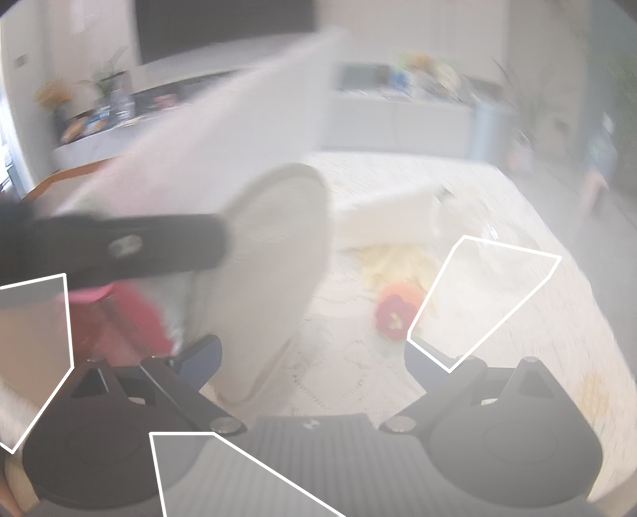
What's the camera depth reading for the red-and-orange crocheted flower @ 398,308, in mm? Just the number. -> 209
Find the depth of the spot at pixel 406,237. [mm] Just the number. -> 299
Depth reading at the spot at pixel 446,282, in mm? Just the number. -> 280
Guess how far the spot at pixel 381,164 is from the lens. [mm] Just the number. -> 487
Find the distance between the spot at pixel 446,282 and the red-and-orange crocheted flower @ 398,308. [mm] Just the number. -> 102
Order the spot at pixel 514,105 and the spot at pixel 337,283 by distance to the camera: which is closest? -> spot at pixel 337,283
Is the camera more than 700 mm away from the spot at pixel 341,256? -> Nope.
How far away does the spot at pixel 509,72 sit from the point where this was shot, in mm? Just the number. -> 1291
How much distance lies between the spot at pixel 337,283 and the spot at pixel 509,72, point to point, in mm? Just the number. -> 2029
